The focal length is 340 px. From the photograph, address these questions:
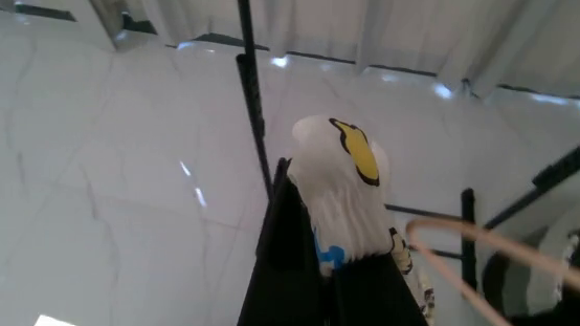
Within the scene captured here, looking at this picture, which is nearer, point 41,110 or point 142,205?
point 142,205

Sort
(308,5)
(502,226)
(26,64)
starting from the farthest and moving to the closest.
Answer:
(26,64)
(308,5)
(502,226)

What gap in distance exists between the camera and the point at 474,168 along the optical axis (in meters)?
1.363

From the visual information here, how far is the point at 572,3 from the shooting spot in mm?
1149

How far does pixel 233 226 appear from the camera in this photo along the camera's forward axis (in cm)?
125.7

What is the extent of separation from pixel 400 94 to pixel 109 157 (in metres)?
1.294

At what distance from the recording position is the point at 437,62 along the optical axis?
1.519 metres

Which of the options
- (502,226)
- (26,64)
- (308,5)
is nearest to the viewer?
(502,226)

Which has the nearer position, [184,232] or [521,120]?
[184,232]

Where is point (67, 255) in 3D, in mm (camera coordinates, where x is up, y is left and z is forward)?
(-336, 811, 1200)

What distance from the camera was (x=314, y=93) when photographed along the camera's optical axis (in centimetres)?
155.6

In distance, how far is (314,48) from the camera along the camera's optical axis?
5.303 ft

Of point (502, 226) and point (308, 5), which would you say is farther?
point (308, 5)

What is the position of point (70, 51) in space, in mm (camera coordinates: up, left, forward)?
(567, 1118, 1703)

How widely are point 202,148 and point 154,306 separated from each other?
0.633 meters

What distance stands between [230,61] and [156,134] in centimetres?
50.8

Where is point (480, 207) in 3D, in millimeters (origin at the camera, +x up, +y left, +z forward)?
(-166, -714, 1282)

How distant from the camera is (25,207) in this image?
4.240 ft

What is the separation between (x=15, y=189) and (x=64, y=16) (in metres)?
1.005

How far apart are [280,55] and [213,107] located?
411mm

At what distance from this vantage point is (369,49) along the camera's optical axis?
4.948 ft

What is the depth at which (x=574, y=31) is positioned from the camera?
1236 millimetres

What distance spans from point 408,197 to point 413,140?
26.2 cm
